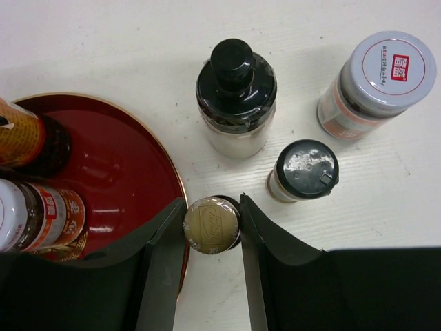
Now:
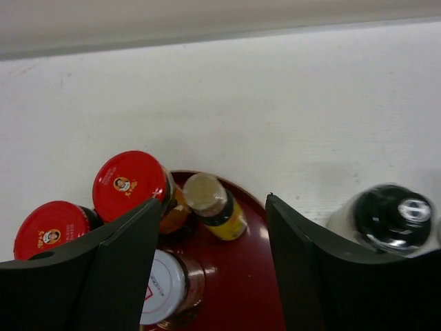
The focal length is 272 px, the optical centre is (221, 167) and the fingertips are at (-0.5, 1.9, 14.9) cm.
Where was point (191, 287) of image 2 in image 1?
[50, 214]
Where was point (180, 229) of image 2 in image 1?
[38, 158]
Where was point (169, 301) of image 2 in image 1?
[2, 229]
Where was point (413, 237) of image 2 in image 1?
[257, 100]
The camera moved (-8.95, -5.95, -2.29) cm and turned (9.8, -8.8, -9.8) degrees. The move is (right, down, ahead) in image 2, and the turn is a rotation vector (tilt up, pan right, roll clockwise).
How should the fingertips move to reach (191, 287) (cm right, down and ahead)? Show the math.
In image 1: (50, 214)
Lens distortion: small
Without the rotation = (50, 214) rotated by (-9.8, 8.8, 9.8) degrees = (90, 232)
Disparity in x = 90 - 191 = -101 px
Pixels from centre = 90 - 221 = -131 px
Depth = (focal length × move right - pixels from centre × move ahead) / disparity = (272 × (-8.95) - (-131) × (-2.29)) / (-101) = (-2434.4 - 299.99) / (-101) = -2734.39 / (-101) = 27.1 cm
Right of the camera = (x - centre x) × depth / focal length = (191 - 221) × 27.1 / 272 = -3.0 cm
Down from the camera = (y - centre y) × depth / focal length = (287 - 167) × 27.1 / 272 = 12.0 cm
Offset = (right, down, depth) - fingertips = (-3.0, 12.0, 27.1) - (-0.5, 1.9, 14.9) = (-2.5, 10.1, 12.2) cm
Between the fingers? no
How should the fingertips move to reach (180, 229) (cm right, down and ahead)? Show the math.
In image 1: (38, 158)
Lens distortion: small
Without the rotation = (38, 158) rotated by (-9.8, 8.8, 9.8) degrees = (93, 178)
Disparity in x = 93 - 180 = -87 px
Pixels from centre = 93 - 221 = -128 px
Depth = (focal length × move right - pixels from centre × move ahead) / disparity = (272 × (-8.95) - (-128) × (-2.29)) / (-87) = (-2434.4 - 293.12) / (-87) = -2727.52 / (-87) = 31.4 cm
Right of the camera = (x - centre x) × depth / focal length = (180 - 221) × 31.4 / 272 = -4.7 cm
Down from the camera = (y - centre y) × depth / focal length = (229 - 167) × 31.4 / 272 = 7.2 cm
Offset = (right, down, depth) - fingertips = (-4.7, 7.2, 31.4) - (-0.5, 1.9, 14.9) = (-4.2, 5.3, 16.5) cm
Between the fingers? no
